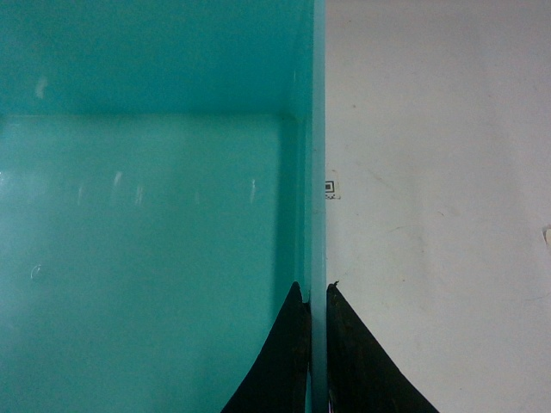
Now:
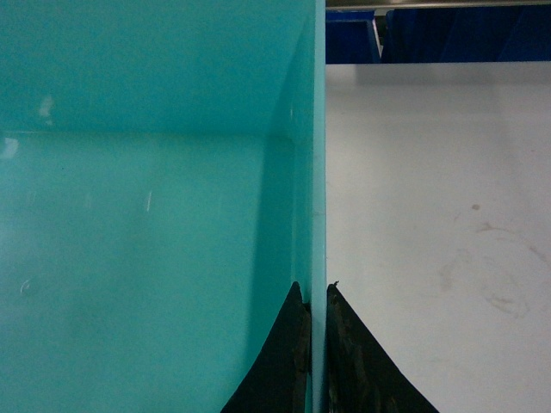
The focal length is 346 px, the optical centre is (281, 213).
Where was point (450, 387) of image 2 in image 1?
[10, 299]
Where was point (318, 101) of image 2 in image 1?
moved
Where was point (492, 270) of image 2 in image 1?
[109, 177]
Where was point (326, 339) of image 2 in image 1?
on the gripper
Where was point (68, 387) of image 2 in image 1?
out of view
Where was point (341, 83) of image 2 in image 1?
out of view
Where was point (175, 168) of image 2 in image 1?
out of view
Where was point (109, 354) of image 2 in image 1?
out of view
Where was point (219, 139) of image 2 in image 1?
out of view
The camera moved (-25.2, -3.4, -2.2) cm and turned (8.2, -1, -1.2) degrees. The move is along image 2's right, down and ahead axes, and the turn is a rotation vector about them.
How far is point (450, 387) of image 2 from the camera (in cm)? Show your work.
In image 1: (10, 299)
Lens distortion: small
With the camera's turn undone = (10, 299) rotated by (-8.2, 1, 1.2) degrees = (5, 346)
Shift in x = 5 - 450 = -445 px
Pixels from centre = 5 - 281 = -276 px
Depth = (focal length * move right - pixels from centre * move ahead) / shift = (346 * (-25.2) - (-276) * (-2.2)) / (-445) = (-8719.2 - 607.2) / (-445) = -9326.4 / (-445) = 21.0 cm
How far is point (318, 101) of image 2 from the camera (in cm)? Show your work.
In image 1: it moved, so can't triangulate
Depth by eye ≈ 10.2 cm
